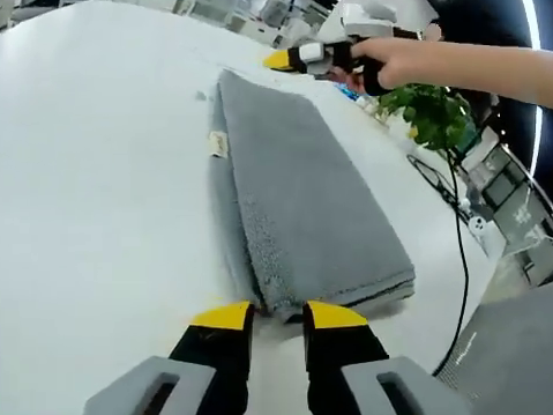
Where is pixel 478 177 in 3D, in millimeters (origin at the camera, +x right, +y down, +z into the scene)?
(5524, -725, 4988)

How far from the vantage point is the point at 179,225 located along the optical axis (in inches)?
6.16

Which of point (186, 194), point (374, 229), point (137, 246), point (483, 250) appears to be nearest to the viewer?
point (137, 246)

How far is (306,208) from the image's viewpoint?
20.4 centimetres

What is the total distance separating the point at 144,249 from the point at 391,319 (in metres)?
0.205

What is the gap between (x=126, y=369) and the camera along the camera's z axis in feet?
0.271

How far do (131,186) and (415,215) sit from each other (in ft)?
1.363

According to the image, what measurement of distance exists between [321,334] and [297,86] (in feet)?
2.092

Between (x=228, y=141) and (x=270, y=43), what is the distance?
9.064 feet

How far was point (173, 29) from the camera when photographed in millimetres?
507

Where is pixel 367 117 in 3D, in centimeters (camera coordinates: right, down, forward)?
(33.2, -32.7, 80.8)

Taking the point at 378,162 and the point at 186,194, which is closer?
the point at 186,194

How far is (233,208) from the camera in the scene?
0.625 ft

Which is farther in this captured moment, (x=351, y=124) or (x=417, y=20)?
(x=417, y=20)

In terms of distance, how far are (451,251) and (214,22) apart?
277.1 centimetres

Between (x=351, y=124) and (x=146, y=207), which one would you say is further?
(x=351, y=124)

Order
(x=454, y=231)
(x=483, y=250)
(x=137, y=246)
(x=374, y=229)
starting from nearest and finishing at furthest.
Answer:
(x=137, y=246) < (x=374, y=229) < (x=454, y=231) < (x=483, y=250)

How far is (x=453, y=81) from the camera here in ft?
0.620

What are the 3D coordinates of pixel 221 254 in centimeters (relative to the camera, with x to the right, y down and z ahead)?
(-3.7, 3.2, 15.8)

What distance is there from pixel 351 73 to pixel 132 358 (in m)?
0.362

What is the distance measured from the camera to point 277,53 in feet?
0.990

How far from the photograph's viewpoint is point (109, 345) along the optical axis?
0.086 meters

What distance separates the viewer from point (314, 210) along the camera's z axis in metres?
0.207
